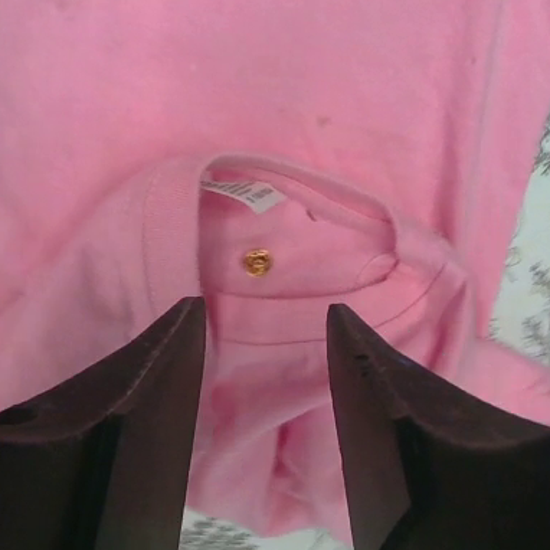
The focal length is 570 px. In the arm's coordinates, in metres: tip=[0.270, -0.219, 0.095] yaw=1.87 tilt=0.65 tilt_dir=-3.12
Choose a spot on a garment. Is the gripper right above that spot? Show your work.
Garment: at (26, 49)
Spot straight below the gripper: (227, 245)
Error right in the image: about -0.067 m
Error up in the image: about 0.071 m
Image right, in the arm's axes = (cos(yaw), sin(yaw)) = (cos(1.87), sin(1.87)) = (-0.295, 0.956)
Image up, in the arm's axes = (-sin(yaw), cos(yaw)) = (-0.956, -0.295)
Move = error right * image right + error up * image up = -0.067 * (-0.295, 0.956) + 0.071 * (-0.956, -0.295) = (-0.048, -0.085) m
Target = tip + move = (0.270, -0.219) + (-0.048, -0.085) = (0.222, -0.304) m
Length of the move = sqrt((-0.048)^2 + (-0.085)^2) = 0.098 m
Lined up (within 0.02 m)? 0.098 >= 0.02, so no
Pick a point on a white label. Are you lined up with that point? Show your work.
White label: at (259, 196)
Spot straight below the gripper: (227, 245)
Error right in the image: about 0.007 m
Error up in the image: about 0.024 m
Image right, in the arm's axes = (cos(yaw), sin(yaw)) = (cos(1.87), sin(1.87)) = (-0.295, 0.956)
Image up, in the arm's axes = (-sin(yaw), cos(yaw)) = (-0.956, -0.295)
Move = error right * image right + error up * image up = 0.007 * (-0.295, 0.956) + 0.024 * (-0.956, -0.295) = (-0.025, 0.000) m
Target = tip + move = (0.270, -0.219) + (-0.025, 0.000) = (0.245, -0.219) m
Length of the move = sqrt((-0.025)^2 + 0.000^2) = 0.025 m
Lined up (within 0.02 m)? 0.025 >= 0.02, so no
